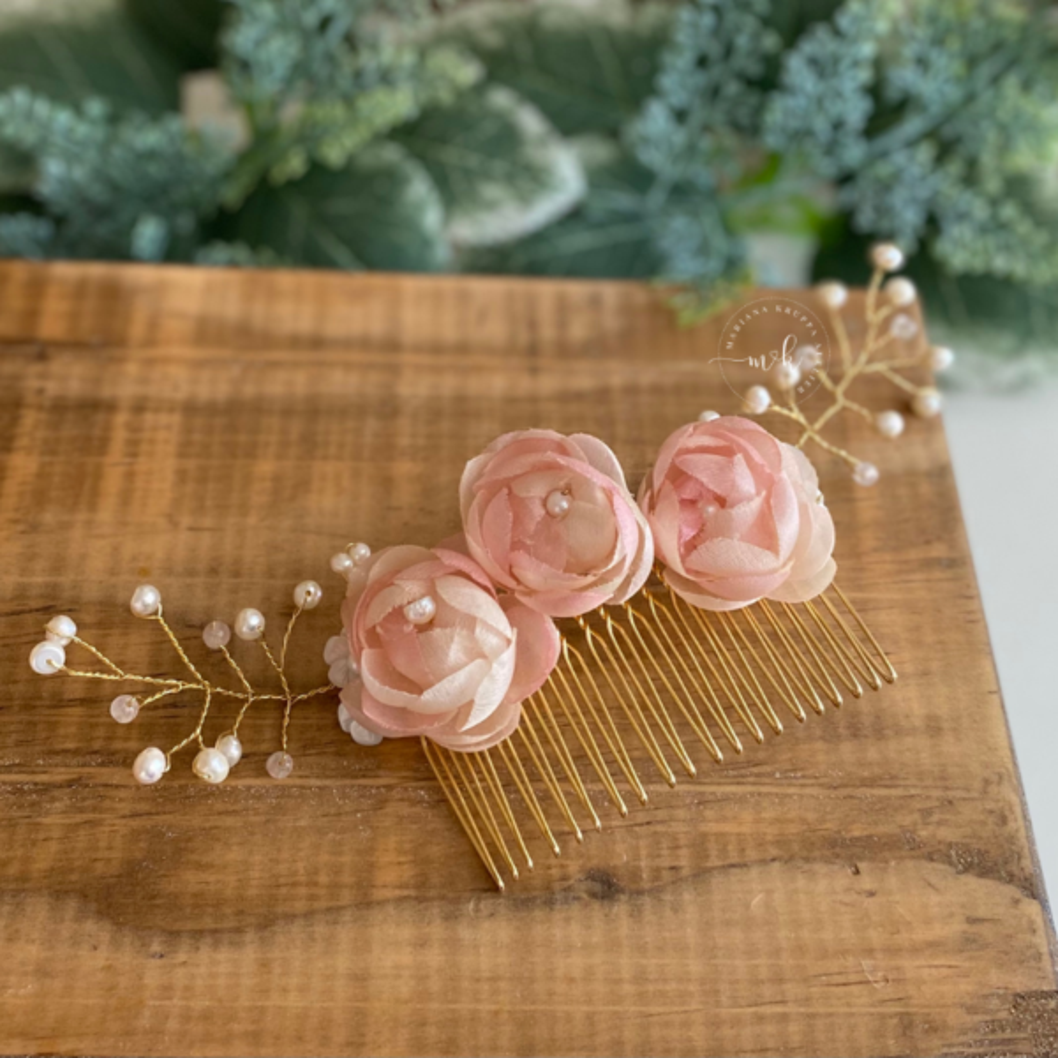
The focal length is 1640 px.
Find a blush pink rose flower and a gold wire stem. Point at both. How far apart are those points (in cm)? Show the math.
Blush pink rose flower: at (441, 649), depth ~ 28.2 cm
Gold wire stem: at (852, 372), depth ~ 34.2 cm
Gap across the image ~ 9.8 cm
Depth gap = 34.2 - 28.2 = 6.0 cm
Total distance = sqrt(gap across the image**2 + depth gap**2) = sqrt(9.8**2 + 6.0**2) = 11.5 cm
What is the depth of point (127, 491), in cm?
32.5
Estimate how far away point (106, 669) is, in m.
0.308
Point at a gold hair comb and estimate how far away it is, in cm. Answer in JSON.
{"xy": [531, 688], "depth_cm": 29.1}
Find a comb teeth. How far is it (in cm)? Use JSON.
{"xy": [651, 709], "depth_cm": 30.8}
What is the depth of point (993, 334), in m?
0.419
